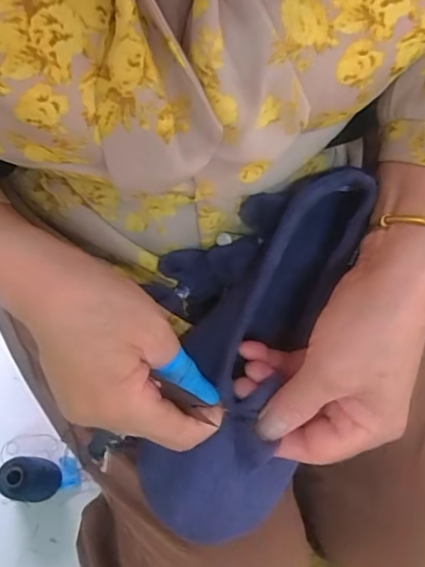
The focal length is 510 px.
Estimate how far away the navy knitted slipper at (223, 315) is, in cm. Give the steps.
Opposite edges: (313, 174), (204, 543)
True span across the view ≈ 23.4 cm
Apparent span = √((313 − 204)² + (543 − 174)²) = 385 px
Depth = focal length × true span ÷ apparent span = 510 × 23.4 ÷ 385 = 31.0 cm
